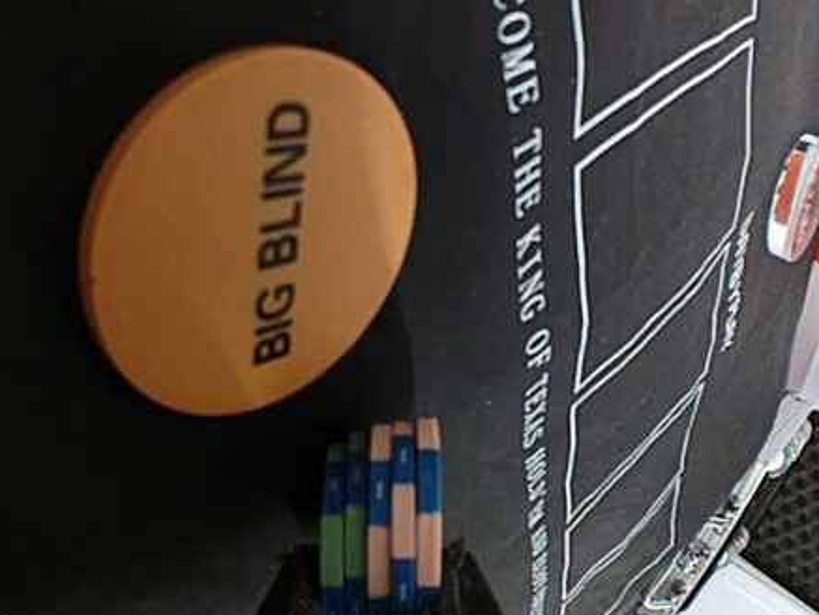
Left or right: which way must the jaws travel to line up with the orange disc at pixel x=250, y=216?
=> Left
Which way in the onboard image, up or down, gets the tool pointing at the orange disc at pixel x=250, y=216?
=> Up
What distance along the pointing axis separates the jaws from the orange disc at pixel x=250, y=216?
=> Around 0.2 inches
